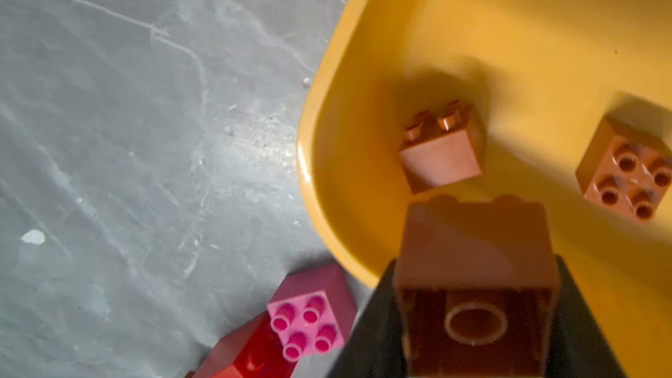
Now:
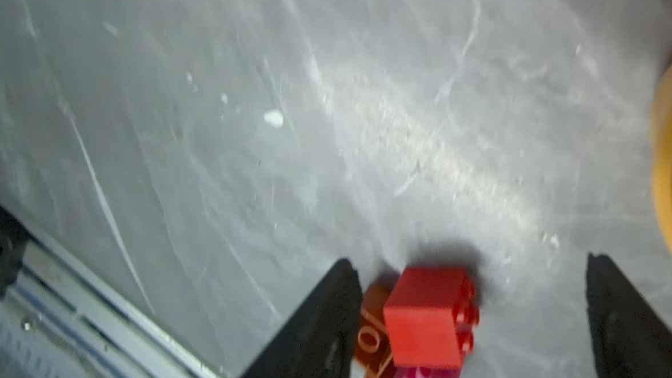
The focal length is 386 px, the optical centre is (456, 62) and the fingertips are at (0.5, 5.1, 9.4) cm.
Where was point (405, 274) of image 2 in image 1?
[215, 348]
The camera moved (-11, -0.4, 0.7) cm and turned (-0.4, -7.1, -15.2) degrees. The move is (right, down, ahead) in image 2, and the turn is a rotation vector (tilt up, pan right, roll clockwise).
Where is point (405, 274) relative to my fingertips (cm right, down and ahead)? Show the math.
In image 1: (215, 348)
Lens distortion: small
With the camera's turn undone = (215, 348) rotated by (0.4, 7.1, 15.2) degrees = (218, 262)
Disparity in x = 218 - 405 = -187 px
Pixels from centre = 218 - 456 = -238 px
Depth = (focal length × move right - pixels from centre × move ahead) / disparity = (386 × (-11) - (-238) × 0.7) / (-187) = (-4246 - (-166.6)) / (-187) = -4079.4 / (-187) = 21.8 cm
Right of the camera ≈ -2.9 cm
Down from the camera ≈ 11.2 cm
From the fingertips = (right, down, depth) - fingertips = (-2.9, 11.2, 21.8) - (0.5, 5.1, 9.4) = (-3.4, 6.1, 12.4) cm
Between the fingers? no
